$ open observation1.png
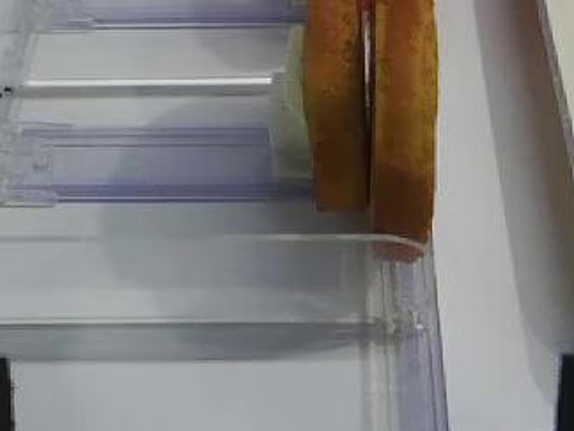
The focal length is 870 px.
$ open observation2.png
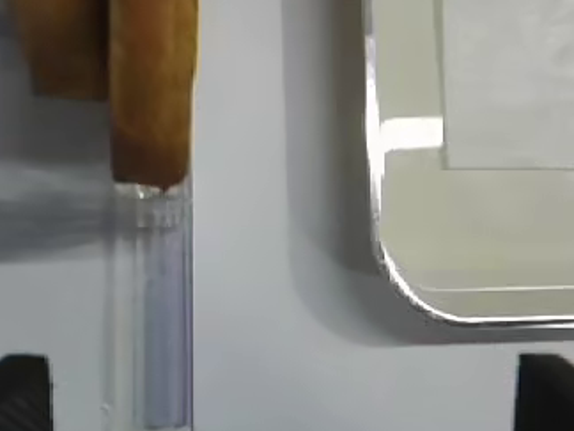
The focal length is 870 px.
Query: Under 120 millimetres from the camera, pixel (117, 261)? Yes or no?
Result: No
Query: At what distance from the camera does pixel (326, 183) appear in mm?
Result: Around 284 millimetres
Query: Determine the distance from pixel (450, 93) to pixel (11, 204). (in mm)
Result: Around 147 millimetres
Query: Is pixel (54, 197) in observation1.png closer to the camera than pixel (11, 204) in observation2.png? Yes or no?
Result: No
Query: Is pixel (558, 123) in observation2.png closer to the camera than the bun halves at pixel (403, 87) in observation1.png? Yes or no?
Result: No
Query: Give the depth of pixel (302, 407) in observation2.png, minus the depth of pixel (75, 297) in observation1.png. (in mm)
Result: -49 millimetres
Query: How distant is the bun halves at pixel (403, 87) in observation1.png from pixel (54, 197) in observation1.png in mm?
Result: Around 165 millimetres
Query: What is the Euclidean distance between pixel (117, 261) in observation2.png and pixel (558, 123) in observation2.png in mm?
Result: Around 156 millimetres
